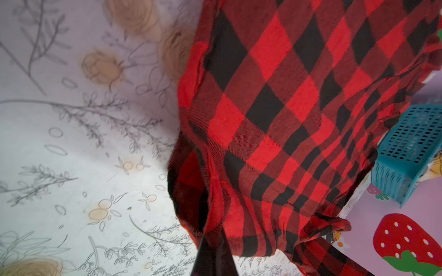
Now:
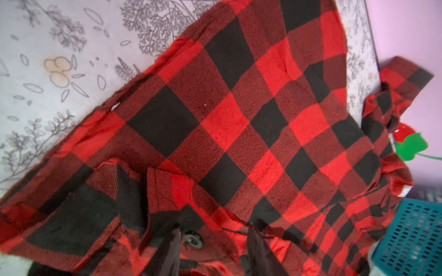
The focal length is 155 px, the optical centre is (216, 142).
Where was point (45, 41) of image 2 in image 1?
out of view
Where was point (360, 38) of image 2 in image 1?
out of view
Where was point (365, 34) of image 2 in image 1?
out of view
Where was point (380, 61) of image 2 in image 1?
out of view
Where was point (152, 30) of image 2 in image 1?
out of view
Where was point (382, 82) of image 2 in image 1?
out of view
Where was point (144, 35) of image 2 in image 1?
out of view
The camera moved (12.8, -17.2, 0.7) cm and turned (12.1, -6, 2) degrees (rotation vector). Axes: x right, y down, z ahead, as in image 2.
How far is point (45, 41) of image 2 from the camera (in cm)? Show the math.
Match in image 1: out of view, so can't triangulate
Depth by eye ≈ 9.6 cm
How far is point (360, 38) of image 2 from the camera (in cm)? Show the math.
Match in image 1: out of view, so can't triangulate
Depth by eye ≈ 22.5 cm
